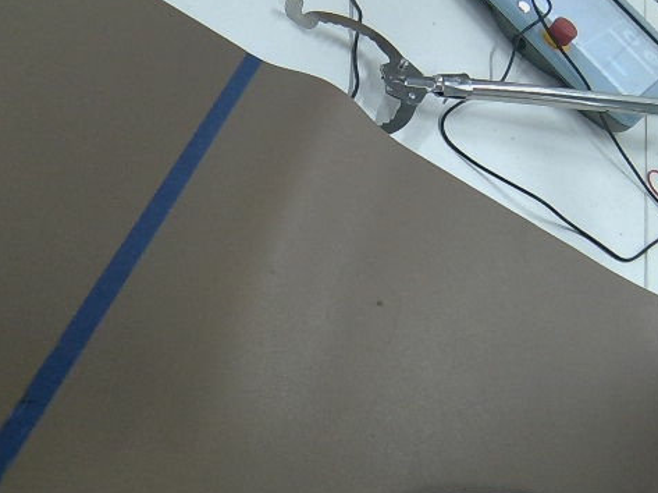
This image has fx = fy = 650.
### Tell me how much more distant the spot at 644,224 is than the spot at 365,488.
38.7 cm.

### Can you tell how far the spot at 562,53 is from the camera?
70.3 cm.

### How far from the spot at 365,488 is the spot at 564,11?
65.8 cm.

### Tell me the distance from the camera to the spot at 21,229.
27.6 cm.

### Checking: how far is the spot at 486,99 from my camera right now?
61.7 cm.

### From this vantage point, how far off is the spot at 564,11?
75.8 cm.

### Checking: how far is the spot at 223,240 from my camera right now?
31.5 cm.

### dist the spot at 562,53 to the spot at 21,229?
60.6 cm.

